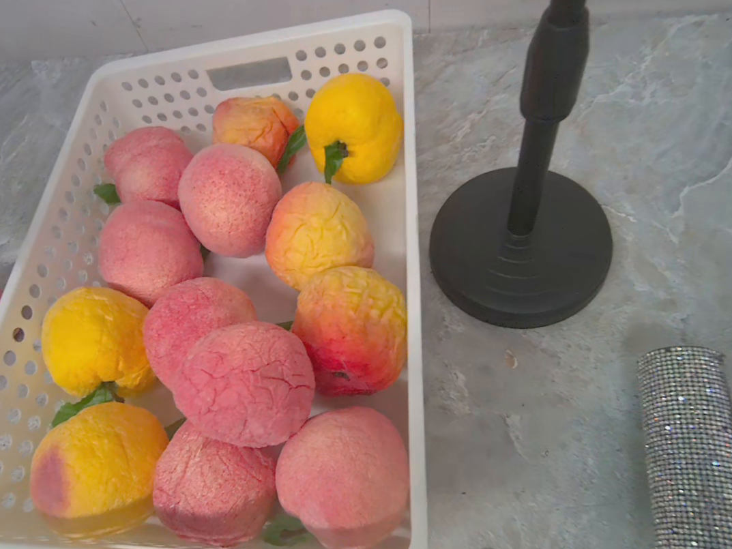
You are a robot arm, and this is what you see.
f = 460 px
What's the camera's distance to the basket at pixel (x=39, y=271)? Measure in cm.

29.5 cm

If I'm looking through this camera, how far away is the peaches at pixel (x=244, y=380)? Measure in cm.

20.0 cm

From where this photo was taken, how far away is the spot at (x=438, y=447)? Measure in cm.

26.9 cm

Depth estimate for the spot at (x=633, y=32), please. Measure in cm.

40.9 cm

How far does the basket at pixel (x=39, y=271) sit from the peaches at pixel (x=244, y=380)? Measure in cm.

19.6 cm

Distance, the spot at (x=456, y=263) to the glittery silver roll at pixel (x=705, y=512)? Measure in cm.

17.3 cm

What is the Euclidean distance between the spot at (x=49, y=547) and the spot at (x=633, y=32)? Measure in cm.

52.0 cm

How far from the camera would you say the glittery silver roll at pixel (x=705, y=512) is? Measure in cm.

20.6 cm

